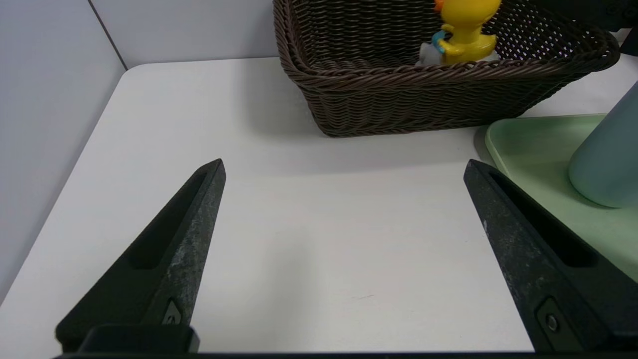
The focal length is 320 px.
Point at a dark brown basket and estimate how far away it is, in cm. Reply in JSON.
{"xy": [428, 94], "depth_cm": 28.4}
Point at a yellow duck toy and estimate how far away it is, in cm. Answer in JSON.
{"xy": [466, 30], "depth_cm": 30.9}
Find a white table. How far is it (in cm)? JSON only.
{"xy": [309, 235], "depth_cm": 27.3}
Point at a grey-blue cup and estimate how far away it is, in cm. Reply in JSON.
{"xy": [608, 159], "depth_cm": 26.0}
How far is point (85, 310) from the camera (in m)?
0.062
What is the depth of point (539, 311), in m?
0.079
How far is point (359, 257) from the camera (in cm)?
26.0
